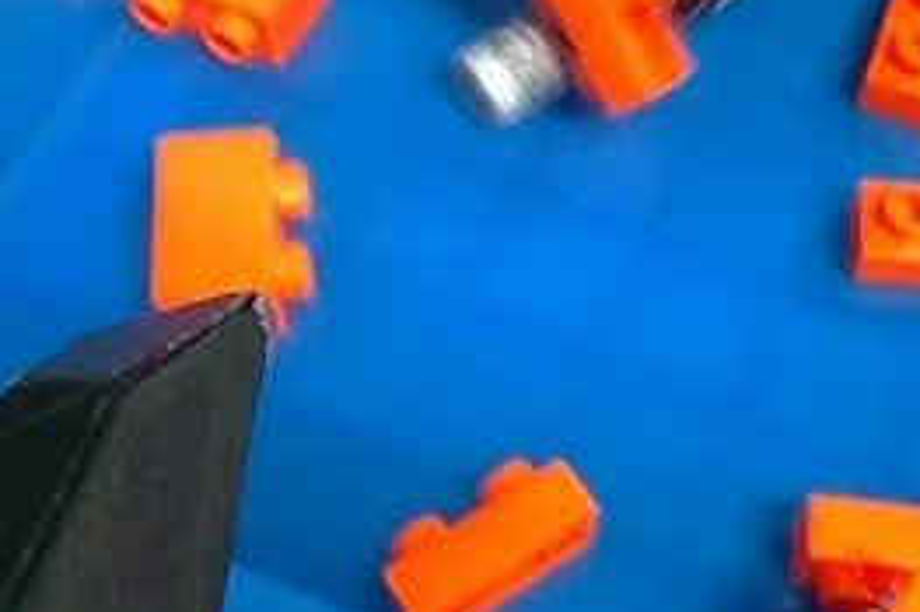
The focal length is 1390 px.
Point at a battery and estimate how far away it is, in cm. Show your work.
Position in the image: (505, 71)
Edge pixels: (462, 102), (558, 45)
Span in pixels = √((558 - 462)² + (102 - 45)²) = 112 px
Actual span ≈ 1.9 cm
Distance from the camera = focal length · actual span / span in pixels = 1390 · 1.9 / 112 = 23.6 cm
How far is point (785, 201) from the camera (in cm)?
22.9
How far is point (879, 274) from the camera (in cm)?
22.0
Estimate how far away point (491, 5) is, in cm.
24.5
